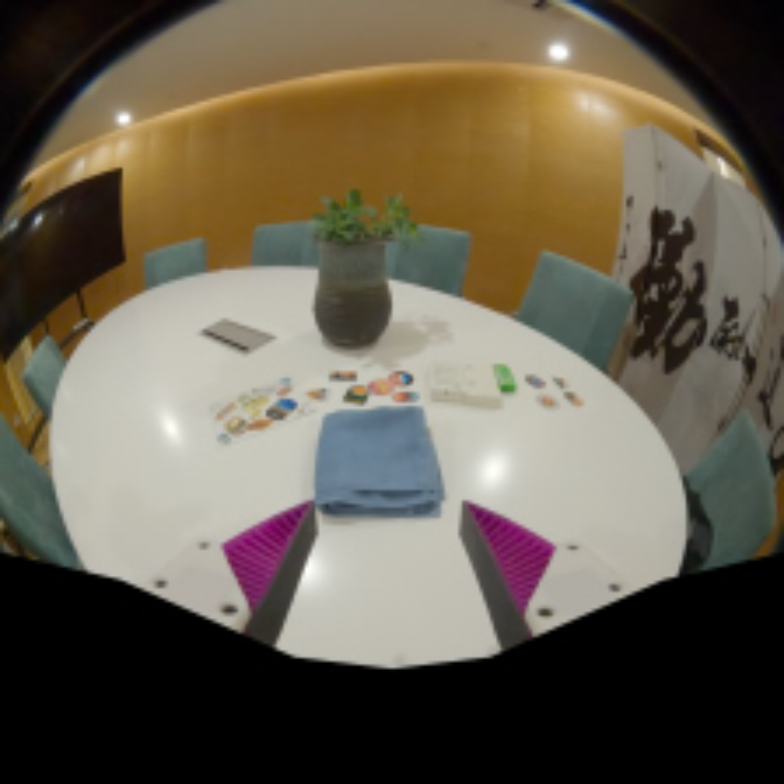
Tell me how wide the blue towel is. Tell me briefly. Around 181 mm, I'd say.
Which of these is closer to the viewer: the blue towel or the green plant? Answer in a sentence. The blue towel is closest.
